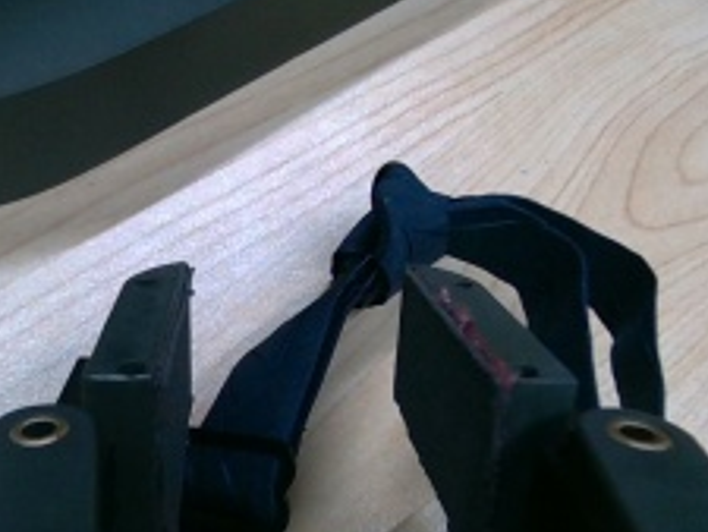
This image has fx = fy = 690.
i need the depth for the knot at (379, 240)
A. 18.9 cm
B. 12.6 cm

B. 12.6 cm

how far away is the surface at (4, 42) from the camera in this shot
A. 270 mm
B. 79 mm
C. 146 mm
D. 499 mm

C. 146 mm

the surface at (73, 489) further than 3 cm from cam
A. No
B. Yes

B. Yes

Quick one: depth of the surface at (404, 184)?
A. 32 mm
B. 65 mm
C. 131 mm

C. 131 mm

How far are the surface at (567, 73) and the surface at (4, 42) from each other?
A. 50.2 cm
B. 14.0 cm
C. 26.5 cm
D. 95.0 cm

B. 14.0 cm

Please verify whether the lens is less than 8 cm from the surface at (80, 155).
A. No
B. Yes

A. No

